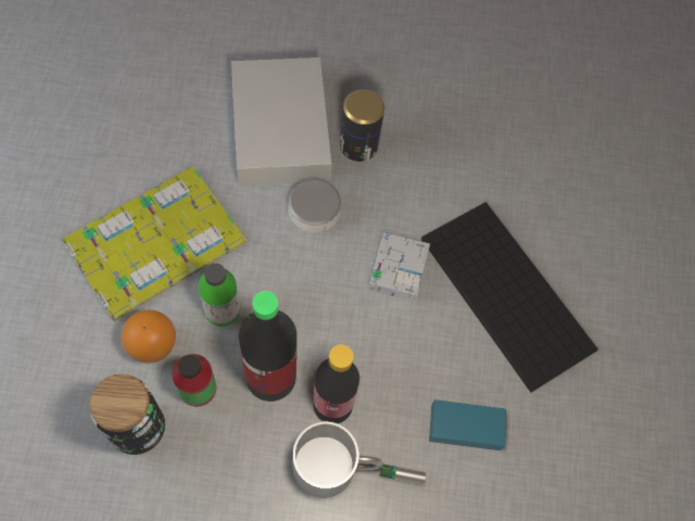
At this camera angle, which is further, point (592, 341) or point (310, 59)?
point (310, 59)

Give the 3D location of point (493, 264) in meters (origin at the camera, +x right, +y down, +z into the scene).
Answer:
(0.234, 0.006, 1.334)

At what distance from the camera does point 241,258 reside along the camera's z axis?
133.0 centimetres

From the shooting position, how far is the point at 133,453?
3.859 feet

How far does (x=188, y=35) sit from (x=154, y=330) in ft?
1.960

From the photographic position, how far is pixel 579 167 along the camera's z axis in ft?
4.728

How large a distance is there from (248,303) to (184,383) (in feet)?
0.643

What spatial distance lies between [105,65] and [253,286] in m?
0.501

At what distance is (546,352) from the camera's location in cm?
127.7

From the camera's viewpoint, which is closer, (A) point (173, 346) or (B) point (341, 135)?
(A) point (173, 346)

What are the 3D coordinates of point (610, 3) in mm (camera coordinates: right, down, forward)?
(507, -494, 1601)

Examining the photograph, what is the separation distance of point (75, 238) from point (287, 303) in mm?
352

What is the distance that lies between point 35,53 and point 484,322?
2.993 ft

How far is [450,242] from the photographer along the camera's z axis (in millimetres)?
1346

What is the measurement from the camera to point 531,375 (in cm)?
126.0

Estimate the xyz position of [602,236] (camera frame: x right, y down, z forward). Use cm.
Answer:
(42.5, -4.1, 138.7)

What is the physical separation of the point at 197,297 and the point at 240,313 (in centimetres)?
7.3

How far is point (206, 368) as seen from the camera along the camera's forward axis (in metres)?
1.161

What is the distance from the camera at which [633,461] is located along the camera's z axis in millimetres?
1232

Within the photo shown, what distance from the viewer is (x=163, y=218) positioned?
1341 mm
